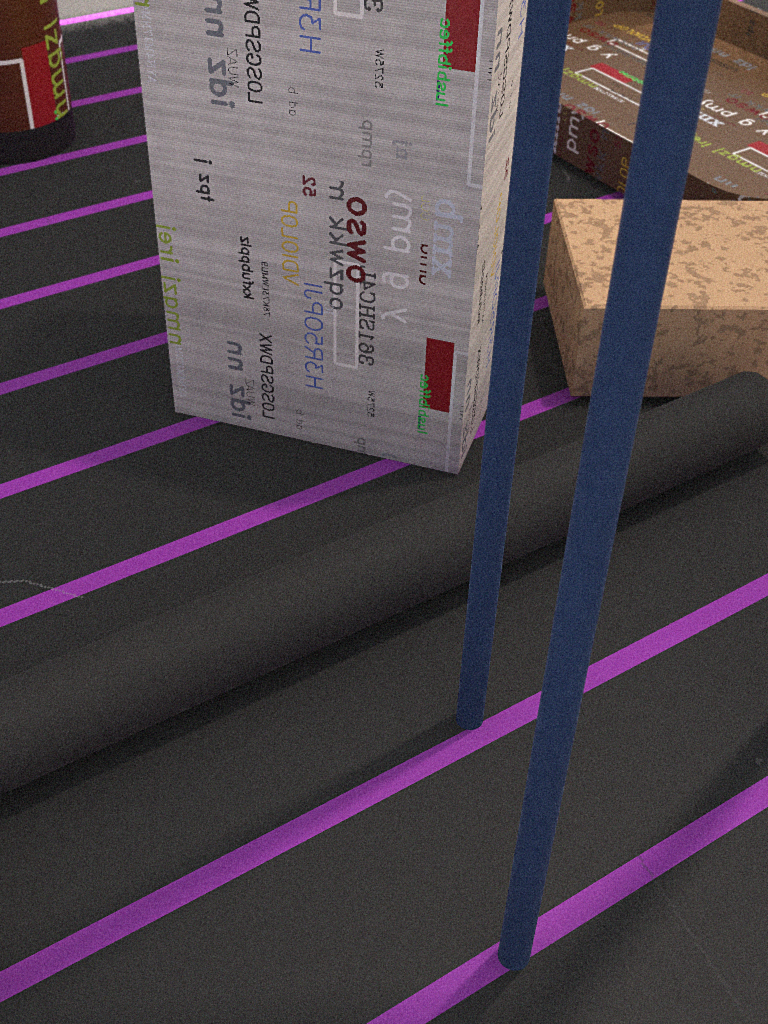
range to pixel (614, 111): 592 mm
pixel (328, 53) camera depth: 318 mm
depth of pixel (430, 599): 351 mm
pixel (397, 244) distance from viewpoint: 347 mm
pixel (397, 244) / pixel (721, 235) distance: 146 mm
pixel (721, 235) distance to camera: 435 mm
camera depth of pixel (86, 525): 371 mm
